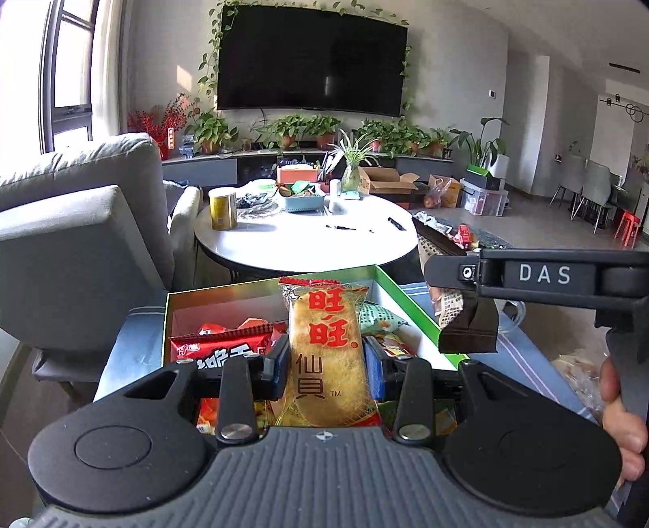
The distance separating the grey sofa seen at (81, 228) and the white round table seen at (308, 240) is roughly 0.605 metres.
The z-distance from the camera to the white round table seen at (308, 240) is 0.849 metres.
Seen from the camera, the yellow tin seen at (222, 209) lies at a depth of 0.860 metres.
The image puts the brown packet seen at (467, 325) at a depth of 0.151 metres.
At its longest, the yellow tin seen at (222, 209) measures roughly 0.130 metres.
